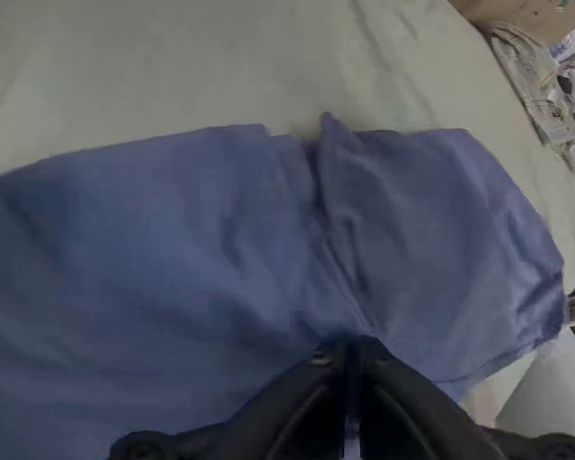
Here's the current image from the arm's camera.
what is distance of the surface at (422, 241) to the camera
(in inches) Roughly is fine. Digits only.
6

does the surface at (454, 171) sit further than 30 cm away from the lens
No.

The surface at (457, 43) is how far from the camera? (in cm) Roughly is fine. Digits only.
34

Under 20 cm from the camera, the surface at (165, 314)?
Yes.

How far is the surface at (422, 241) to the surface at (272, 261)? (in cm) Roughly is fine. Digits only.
8

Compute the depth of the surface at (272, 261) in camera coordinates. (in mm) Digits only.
130

